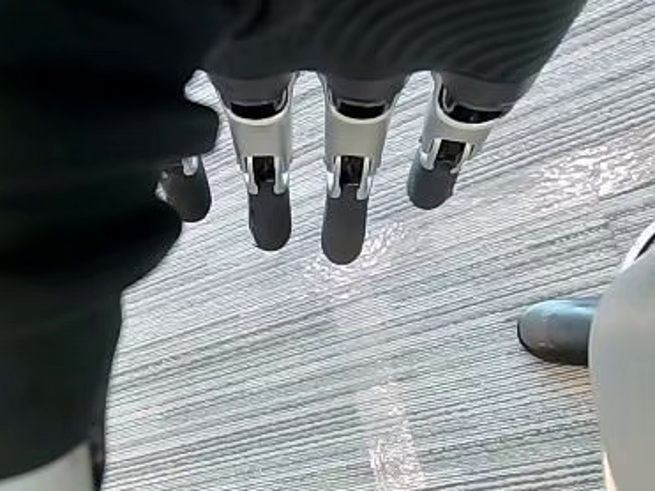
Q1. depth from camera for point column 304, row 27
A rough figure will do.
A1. 3 inches, roughly.

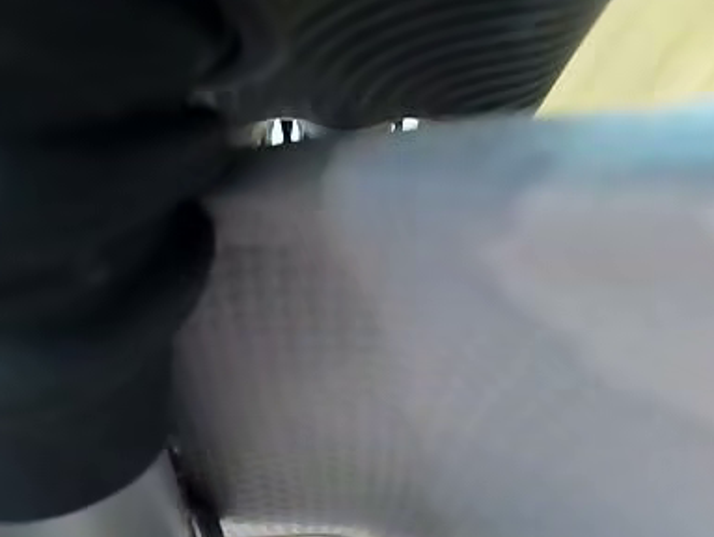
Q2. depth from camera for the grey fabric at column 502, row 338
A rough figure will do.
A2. 3 inches, roughly.

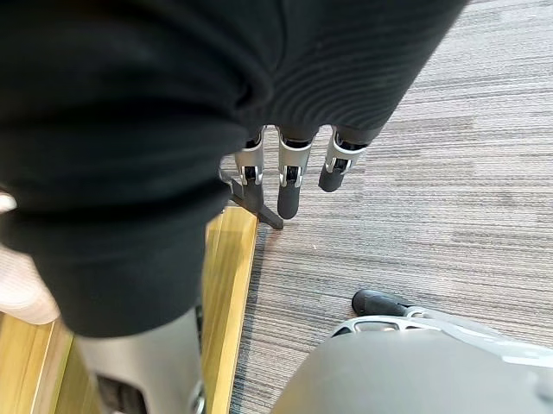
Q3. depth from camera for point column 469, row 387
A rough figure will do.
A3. 4 inches, roughly.

